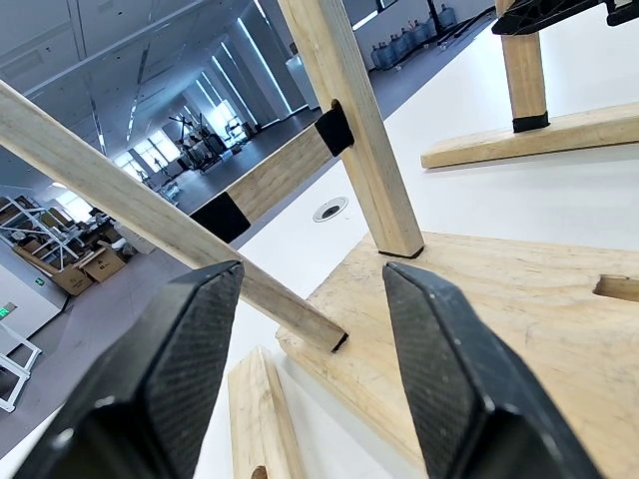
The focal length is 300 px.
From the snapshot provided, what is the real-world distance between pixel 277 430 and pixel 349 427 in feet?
0.140

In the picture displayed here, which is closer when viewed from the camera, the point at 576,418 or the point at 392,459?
the point at 576,418

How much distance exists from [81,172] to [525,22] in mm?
316

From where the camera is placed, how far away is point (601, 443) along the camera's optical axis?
0.322 ft

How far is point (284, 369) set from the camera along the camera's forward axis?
0.241 metres

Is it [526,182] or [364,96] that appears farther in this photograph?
[526,182]

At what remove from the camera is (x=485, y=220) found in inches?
10.01

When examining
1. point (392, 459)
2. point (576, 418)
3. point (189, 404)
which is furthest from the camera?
point (392, 459)

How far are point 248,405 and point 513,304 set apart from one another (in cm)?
17.2

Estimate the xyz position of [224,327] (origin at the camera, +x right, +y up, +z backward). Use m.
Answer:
(-0.027, -0.021, -0.087)

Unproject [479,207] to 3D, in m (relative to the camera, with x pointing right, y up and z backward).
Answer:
(0.144, 0.043, -0.271)

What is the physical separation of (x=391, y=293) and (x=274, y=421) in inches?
5.28

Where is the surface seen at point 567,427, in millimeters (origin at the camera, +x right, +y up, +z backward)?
(38, -26, -45)

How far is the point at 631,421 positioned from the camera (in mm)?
98

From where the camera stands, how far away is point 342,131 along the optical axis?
0.641 feet

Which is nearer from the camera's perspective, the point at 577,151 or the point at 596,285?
the point at 596,285

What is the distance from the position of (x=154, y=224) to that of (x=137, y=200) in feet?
0.039

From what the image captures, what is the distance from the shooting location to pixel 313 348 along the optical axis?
20.5cm

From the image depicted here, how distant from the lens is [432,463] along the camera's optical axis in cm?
6.6

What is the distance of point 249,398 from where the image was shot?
20.7 centimetres

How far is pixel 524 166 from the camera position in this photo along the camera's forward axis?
0.282 m

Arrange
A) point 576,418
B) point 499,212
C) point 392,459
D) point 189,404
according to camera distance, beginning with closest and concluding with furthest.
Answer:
point 189,404 < point 576,418 < point 392,459 < point 499,212

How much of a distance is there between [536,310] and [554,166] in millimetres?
185
